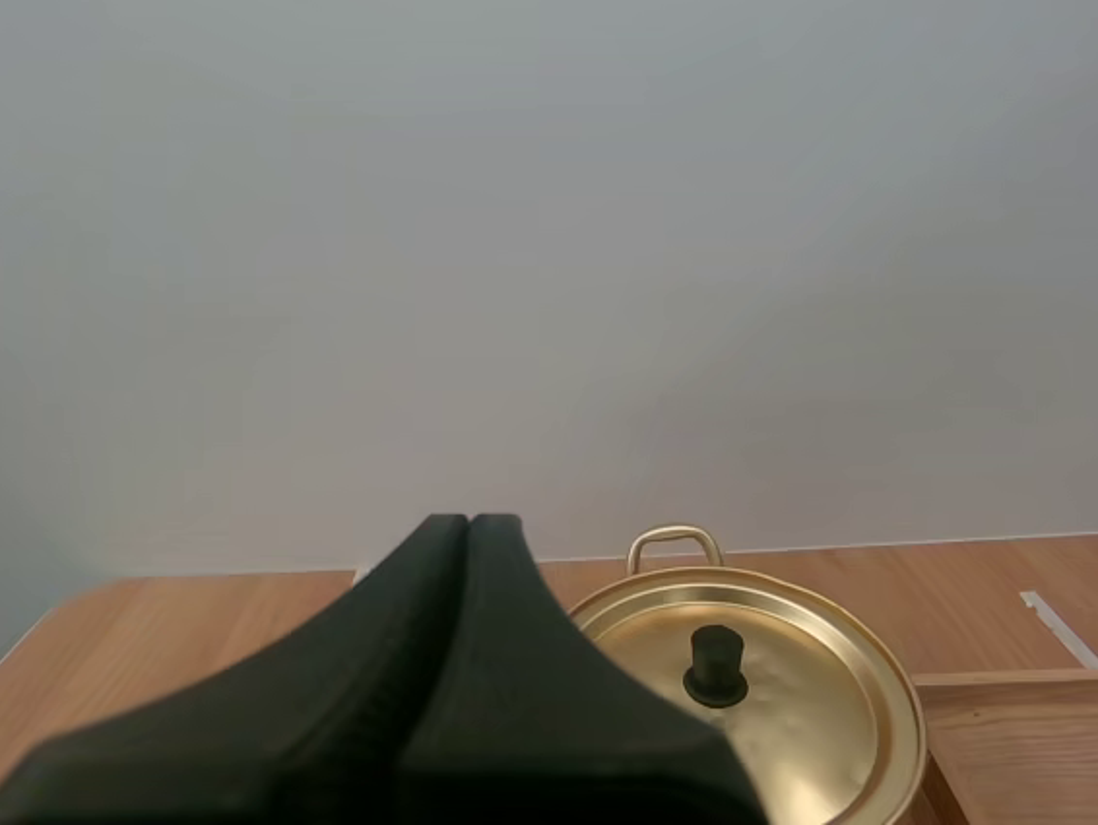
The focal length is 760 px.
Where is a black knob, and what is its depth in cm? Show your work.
Location: (714, 680)
Endpoints: (715, 626), (715, 707)
Size in pixels = 707 - 626 = 81 px
Real size ≈ 3.3 cm
Distance = focal length * real size / size in pixels = 760 * 3.3 / 81 = 31.0 cm
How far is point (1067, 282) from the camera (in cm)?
46.7
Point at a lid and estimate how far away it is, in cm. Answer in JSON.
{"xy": [813, 703], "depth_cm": 32.1}
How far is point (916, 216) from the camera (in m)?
0.450
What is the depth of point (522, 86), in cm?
42.0
